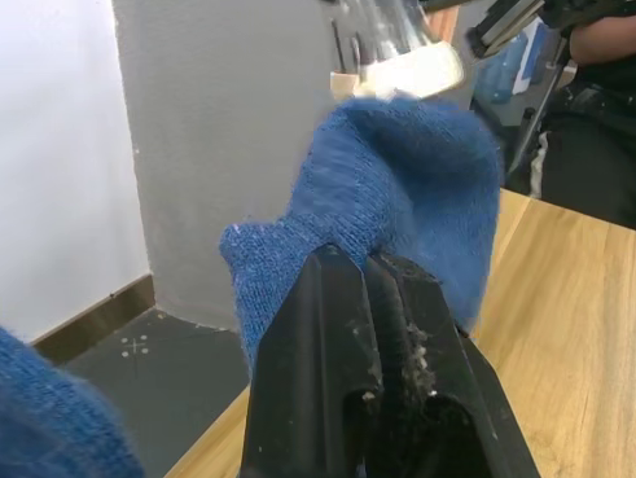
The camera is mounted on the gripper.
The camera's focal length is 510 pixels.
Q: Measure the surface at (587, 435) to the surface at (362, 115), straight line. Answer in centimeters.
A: Around 27.7 cm.
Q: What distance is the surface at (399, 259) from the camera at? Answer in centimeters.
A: The surface at (399, 259) sits about 9.9 cm away.
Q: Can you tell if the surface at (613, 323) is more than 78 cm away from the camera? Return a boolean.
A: false
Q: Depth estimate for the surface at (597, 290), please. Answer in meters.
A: It's roughly 0.405 m from the lens.
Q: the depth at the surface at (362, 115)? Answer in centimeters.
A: The depth is 11.3 cm.
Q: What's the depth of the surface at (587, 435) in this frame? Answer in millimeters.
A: About 298 mm.
